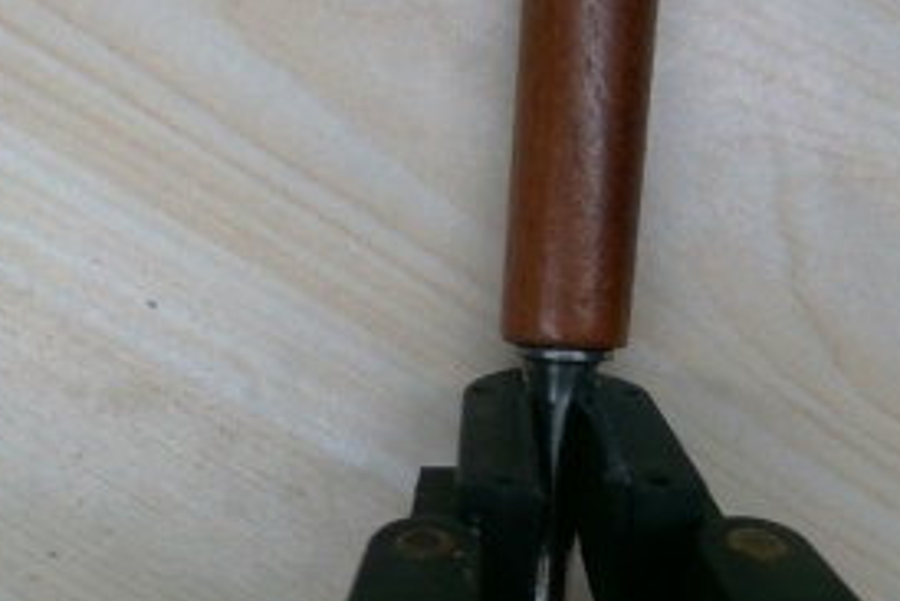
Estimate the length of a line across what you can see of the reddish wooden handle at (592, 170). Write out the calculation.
True span ≈ 1.4 cm
Edge pixels: (515, 166), (643, 174)
Span in the image = √((643 - 515)² + (174 - 166)²) = 128 px
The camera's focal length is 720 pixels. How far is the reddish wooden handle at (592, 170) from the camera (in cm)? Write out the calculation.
Distance from the camera = focal length · true span / span in the image = 720 · 1.4 / 128 = 7.9 cm
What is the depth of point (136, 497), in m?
0.11
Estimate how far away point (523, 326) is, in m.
0.08
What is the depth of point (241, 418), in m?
0.11
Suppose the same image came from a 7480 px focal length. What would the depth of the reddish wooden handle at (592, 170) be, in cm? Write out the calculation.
Distance from the camera = focal length · true span / span in the image = 7480 · 1.4 / 128 = 81.8 cm
